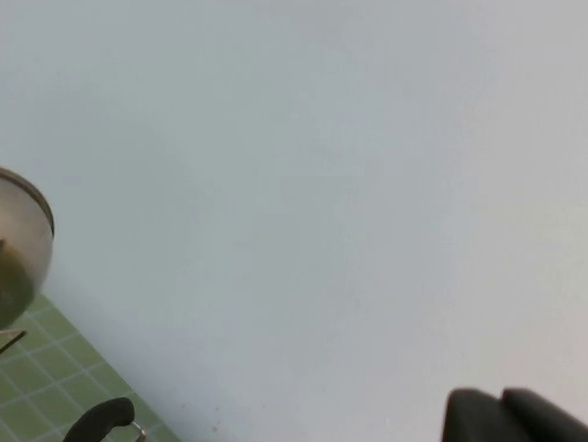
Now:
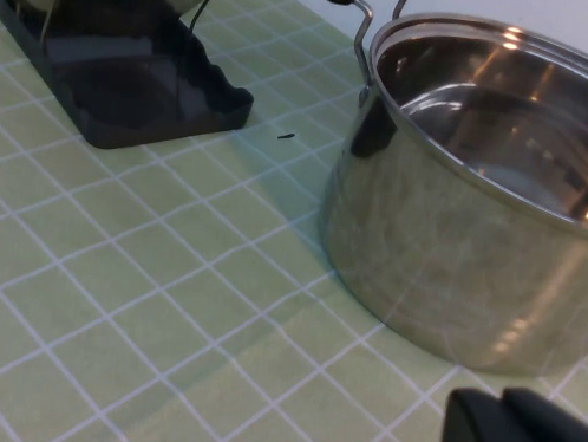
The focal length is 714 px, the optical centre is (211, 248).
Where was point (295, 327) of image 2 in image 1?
out of view
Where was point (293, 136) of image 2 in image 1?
out of view
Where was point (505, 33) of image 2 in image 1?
out of view
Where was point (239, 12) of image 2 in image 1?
[17, 352]
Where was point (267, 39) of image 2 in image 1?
[40, 387]
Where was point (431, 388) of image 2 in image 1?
out of view
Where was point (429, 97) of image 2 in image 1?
out of view
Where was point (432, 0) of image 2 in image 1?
[196, 365]
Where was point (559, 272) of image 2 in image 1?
out of view
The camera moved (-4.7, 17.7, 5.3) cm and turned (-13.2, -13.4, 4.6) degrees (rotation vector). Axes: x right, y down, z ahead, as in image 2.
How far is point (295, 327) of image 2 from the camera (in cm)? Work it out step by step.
In image 1: out of view, so can't triangulate
Depth: about 44.3 cm
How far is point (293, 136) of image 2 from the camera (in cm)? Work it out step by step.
In image 1: out of view, so can't triangulate
Depth: about 59.2 cm
